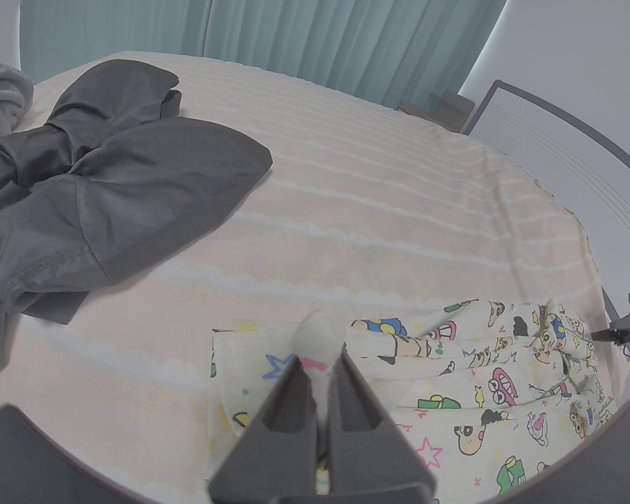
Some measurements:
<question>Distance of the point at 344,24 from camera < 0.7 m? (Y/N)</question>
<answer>N</answer>
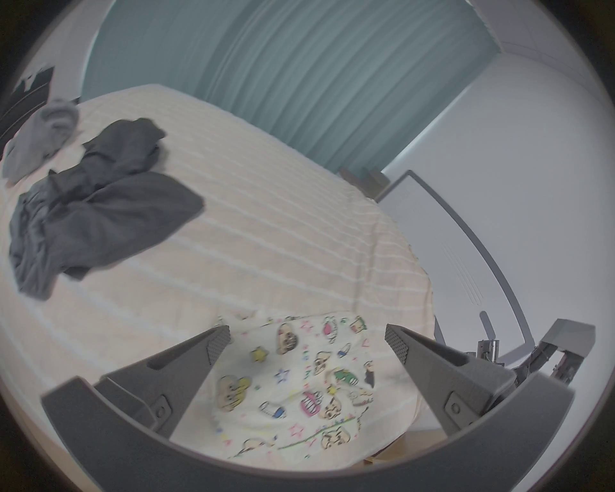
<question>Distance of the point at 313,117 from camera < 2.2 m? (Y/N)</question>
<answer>Y</answer>
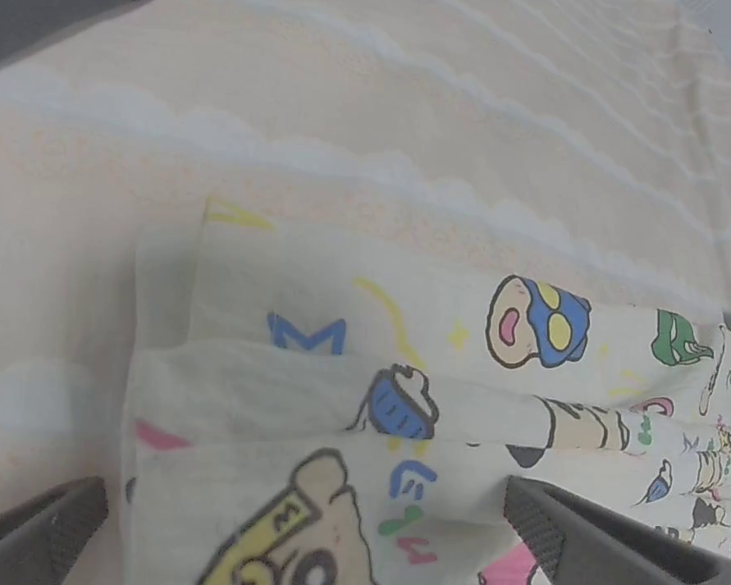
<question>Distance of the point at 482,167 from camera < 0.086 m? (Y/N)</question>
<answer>N</answer>
